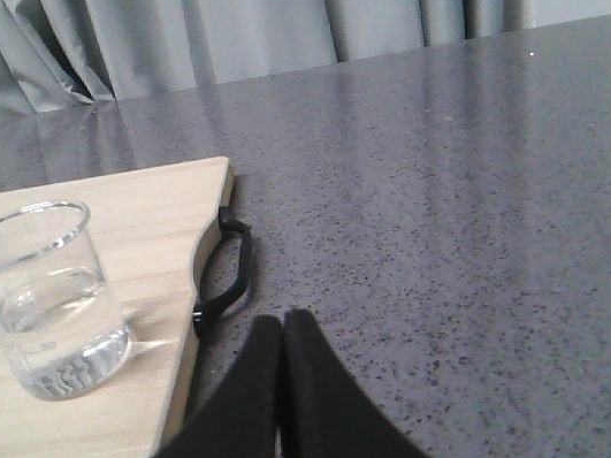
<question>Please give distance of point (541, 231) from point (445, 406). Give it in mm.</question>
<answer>Around 131 mm.</answer>
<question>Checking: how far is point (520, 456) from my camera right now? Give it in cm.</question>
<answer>About 18.6 cm.</answer>
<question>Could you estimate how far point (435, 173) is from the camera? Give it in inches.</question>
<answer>Close to 15.0 in.</answer>
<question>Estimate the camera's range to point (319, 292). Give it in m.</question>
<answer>0.280 m from the camera.</answer>
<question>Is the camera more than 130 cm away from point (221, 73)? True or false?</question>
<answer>False</answer>
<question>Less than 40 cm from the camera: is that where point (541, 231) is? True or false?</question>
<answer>True</answer>
